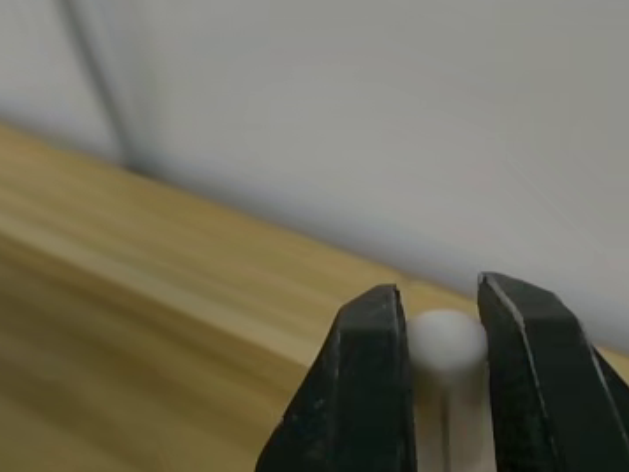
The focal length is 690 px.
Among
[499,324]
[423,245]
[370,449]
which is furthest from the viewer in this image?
[423,245]

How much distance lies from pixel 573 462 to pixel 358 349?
25 millimetres

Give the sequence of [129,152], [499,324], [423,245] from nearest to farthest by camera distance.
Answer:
1. [499,324]
2. [423,245]
3. [129,152]

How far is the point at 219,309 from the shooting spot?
0.272 metres

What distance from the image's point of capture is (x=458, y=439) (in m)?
0.092

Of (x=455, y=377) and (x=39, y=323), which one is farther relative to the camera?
(x=39, y=323)

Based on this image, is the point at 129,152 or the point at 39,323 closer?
the point at 39,323

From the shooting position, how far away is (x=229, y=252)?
0.293 meters

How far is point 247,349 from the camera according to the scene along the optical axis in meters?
0.258

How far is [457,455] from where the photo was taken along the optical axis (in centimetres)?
9.3

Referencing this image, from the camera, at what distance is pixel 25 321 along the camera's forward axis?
27.2 cm

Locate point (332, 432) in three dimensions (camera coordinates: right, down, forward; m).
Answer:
(0.002, 0.019, 0.066)

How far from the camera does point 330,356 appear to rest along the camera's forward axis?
0.252ft

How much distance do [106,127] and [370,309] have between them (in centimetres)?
27.0

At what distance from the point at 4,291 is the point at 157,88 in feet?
0.331

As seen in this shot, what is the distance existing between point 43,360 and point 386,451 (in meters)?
0.224

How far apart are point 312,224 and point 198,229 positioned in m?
0.050

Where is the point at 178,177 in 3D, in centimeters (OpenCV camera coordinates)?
(-6.1, -2.7, 32.4)

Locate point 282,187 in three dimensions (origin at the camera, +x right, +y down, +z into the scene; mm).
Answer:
(-13, -20, 292)

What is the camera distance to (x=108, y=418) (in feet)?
0.789

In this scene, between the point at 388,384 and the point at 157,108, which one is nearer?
the point at 388,384

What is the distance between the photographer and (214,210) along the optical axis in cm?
31.1

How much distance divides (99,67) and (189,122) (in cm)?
4.5
